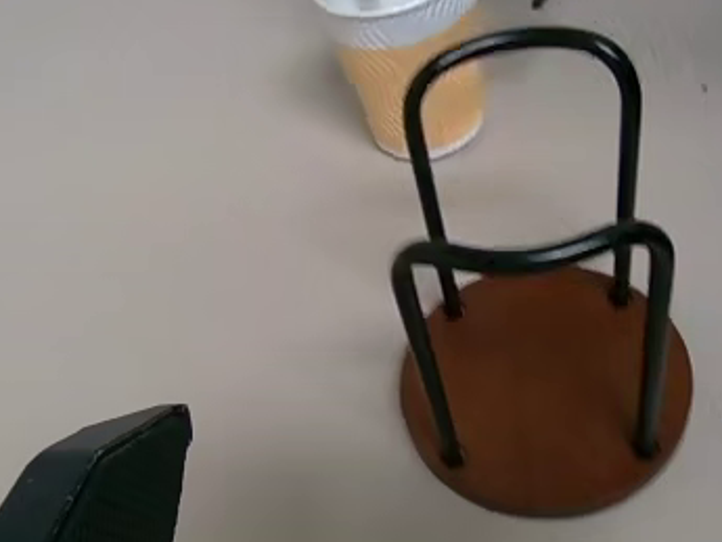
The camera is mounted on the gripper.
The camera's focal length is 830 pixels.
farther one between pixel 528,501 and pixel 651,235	Pixel 528,501
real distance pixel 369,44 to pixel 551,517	18.8 centimetres
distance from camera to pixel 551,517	25.4 centimetres
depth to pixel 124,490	8.0 centimetres
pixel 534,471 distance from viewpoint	25.2 centimetres
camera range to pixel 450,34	32.6 centimetres
